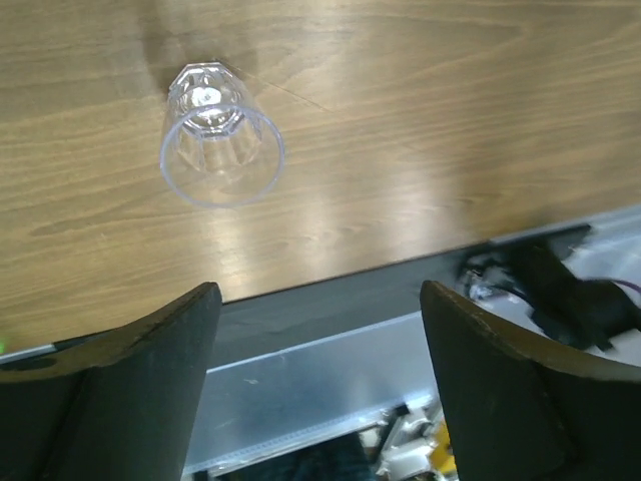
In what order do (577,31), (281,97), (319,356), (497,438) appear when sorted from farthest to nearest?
(319,356)
(577,31)
(281,97)
(497,438)

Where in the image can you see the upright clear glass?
(222,140)

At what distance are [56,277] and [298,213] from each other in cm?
20.4

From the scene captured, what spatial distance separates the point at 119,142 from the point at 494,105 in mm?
293

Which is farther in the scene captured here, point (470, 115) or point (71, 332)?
point (71, 332)

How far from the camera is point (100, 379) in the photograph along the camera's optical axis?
0.07m

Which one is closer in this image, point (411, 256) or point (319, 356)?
point (411, 256)

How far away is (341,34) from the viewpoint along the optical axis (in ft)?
0.81

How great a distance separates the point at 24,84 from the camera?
8.41 inches

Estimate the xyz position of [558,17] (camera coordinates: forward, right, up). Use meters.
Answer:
(0.288, 0.177, 0.166)

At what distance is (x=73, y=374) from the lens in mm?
65

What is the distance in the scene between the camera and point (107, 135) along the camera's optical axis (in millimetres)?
247

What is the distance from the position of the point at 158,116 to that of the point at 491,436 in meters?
0.25

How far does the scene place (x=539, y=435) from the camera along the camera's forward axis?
6.8 centimetres

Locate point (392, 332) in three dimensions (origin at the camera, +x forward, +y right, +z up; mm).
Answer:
(567, 102, -132)

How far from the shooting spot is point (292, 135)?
0.29 meters

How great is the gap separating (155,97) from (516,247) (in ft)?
1.47

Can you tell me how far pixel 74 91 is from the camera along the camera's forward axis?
223mm
